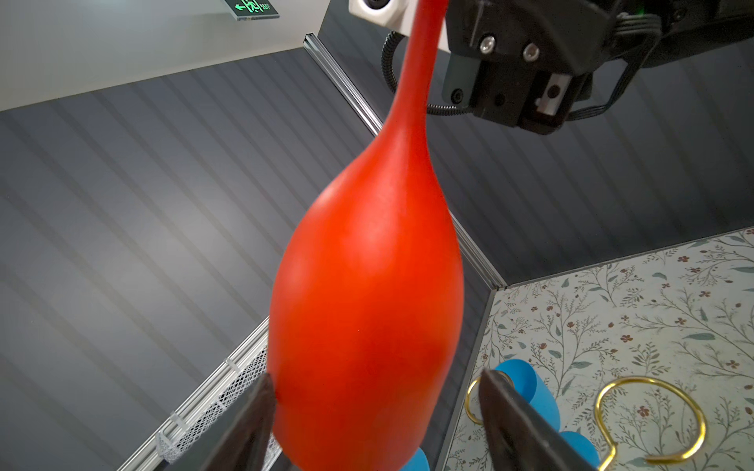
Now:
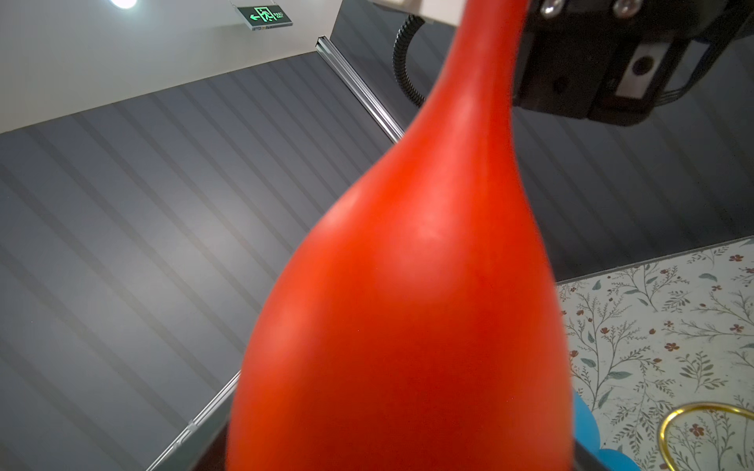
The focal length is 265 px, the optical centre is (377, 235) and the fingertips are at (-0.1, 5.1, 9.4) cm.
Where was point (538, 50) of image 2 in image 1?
[483, 73]
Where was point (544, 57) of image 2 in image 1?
[487, 79]
